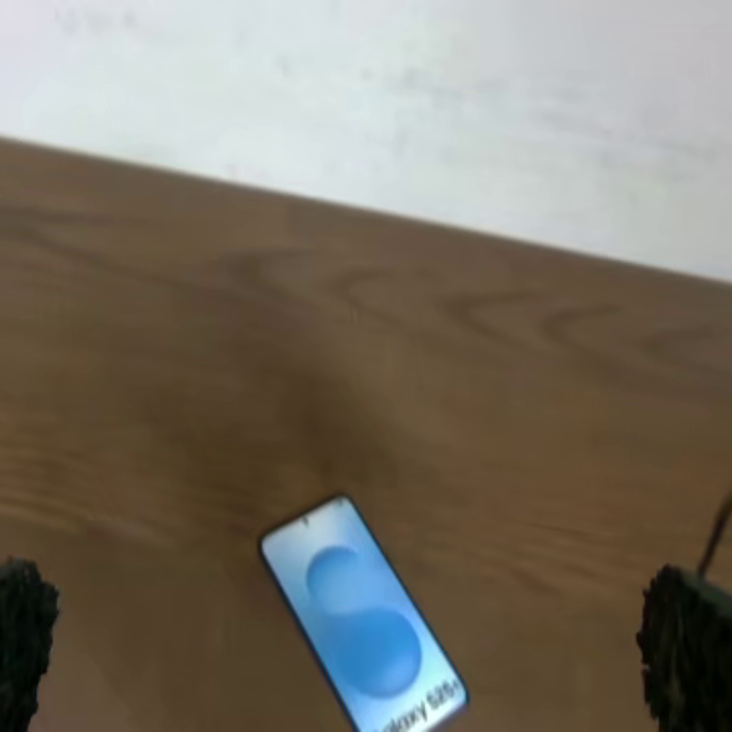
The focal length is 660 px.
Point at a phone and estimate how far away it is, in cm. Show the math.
Pixel: (381, 657)
Opposite edges: (315, 651), (407, 596)
Span in pixels = √((407 − 315)² + (651 − 596)²) = 107 px
Physical span ≈ 7.1 cm
Depth = focal length × physical span / span in pixels = 660 × 7.1 / 107 = 43.8 cm
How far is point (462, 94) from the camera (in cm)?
54.9
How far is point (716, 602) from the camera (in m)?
0.079
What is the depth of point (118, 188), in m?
0.602
